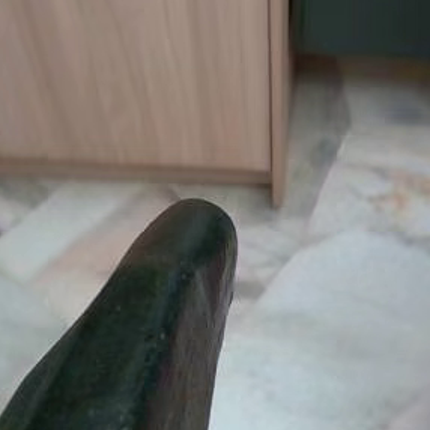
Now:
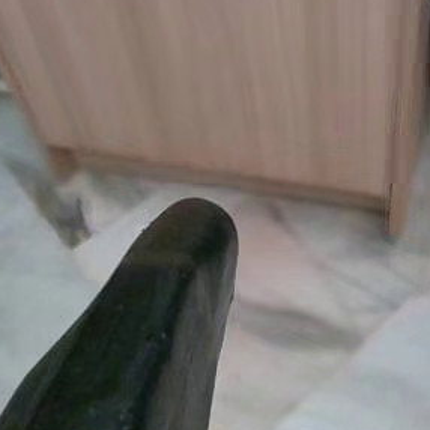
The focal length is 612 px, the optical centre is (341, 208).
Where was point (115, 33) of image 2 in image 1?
[16, 49]
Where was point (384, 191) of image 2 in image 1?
[267, 168]
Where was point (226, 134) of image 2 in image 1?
[124, 131]
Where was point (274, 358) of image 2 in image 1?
hidden
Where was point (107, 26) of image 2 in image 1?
[9, 43]
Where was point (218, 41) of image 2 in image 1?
[115, 51]
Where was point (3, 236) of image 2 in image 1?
out of view
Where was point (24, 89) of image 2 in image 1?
out of view
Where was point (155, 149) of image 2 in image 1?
[57, 150]
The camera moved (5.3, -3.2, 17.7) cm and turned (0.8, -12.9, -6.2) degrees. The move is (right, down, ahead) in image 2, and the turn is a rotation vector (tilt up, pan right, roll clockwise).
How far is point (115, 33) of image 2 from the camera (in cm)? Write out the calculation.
Match in image 1: (16, 49)
Lens distortion: small
Corrected for the turn = (16, 49) rotated by (-0.8, 12.9, 6.2) degrees = (193, 47)
Shift in x = 193 − 115 = 78 px
Pixels from centre = 193 − 341 = -148 px
Depth = (focal length × move right − pixels from centre × move ahead) / shift = (612 × 5.3 − (-148) × 17.7) / 78 = (3243.6 − (-2619.6)) / 78 = 5863.2 / 78 = 75.2 cm
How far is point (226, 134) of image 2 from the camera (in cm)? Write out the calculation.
Match in image 1: (124, 131)
Lens distortion: small
Corrected for the turn = (124, 131) rotated by (-0.8, 12.9, 6.2) degrees = (278, 129)
Shift in x = 278 − 226 = 52 px
Pixels from centre = 278 − 341 = -63 px
Depth = (focal length × move right − pixels from centre × move ahead) / shift = (612 × 5.3 − (-63) × 17.7) / 52 = (3243.6 − (-1115.1)) / 52 = 4358.7 / 52 = 83.8 cm
